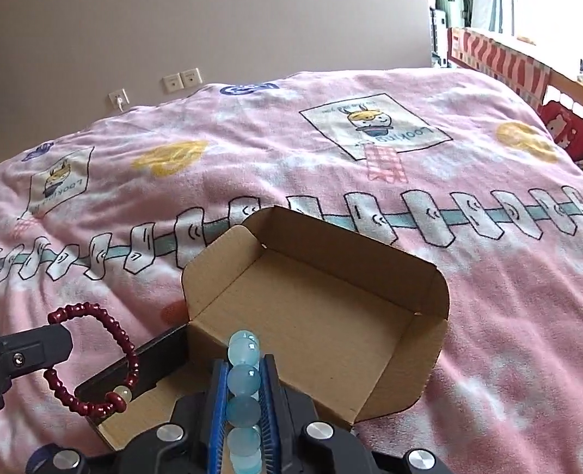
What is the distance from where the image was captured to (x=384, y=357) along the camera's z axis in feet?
0.682

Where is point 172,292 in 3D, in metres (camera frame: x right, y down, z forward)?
(-0.106, 0.049, 0.283)

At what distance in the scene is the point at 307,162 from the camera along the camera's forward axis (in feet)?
1.270

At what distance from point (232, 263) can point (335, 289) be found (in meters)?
0.084

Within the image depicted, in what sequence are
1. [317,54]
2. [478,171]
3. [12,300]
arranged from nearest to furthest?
1. [12,300]
2. [478,171]
3. [317,54]

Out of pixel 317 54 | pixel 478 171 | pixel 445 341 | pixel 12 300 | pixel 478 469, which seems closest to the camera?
pixel 478 469

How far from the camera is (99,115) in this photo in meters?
1.461

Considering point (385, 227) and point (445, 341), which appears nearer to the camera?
point (445, 341)

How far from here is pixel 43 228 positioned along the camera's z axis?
0.411 meters

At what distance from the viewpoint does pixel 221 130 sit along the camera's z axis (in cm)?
51.1

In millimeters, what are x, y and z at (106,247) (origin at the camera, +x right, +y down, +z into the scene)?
(-214, 8, 348)

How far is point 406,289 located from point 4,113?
2141 millimetres

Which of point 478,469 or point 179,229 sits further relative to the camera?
point 179,229

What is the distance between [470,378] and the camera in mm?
193

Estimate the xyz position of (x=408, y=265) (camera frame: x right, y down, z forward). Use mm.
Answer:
(85, 19, 231)

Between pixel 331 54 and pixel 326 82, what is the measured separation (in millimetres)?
1013

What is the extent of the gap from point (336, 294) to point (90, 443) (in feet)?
0.735

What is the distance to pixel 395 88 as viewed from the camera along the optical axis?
557 mm

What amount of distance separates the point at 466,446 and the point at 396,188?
10.31 inches

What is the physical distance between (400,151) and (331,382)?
0.320 meters

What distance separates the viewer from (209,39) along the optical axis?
132.1 cm

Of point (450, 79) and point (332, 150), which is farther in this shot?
point (450, 79)

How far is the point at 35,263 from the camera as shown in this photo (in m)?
0.343
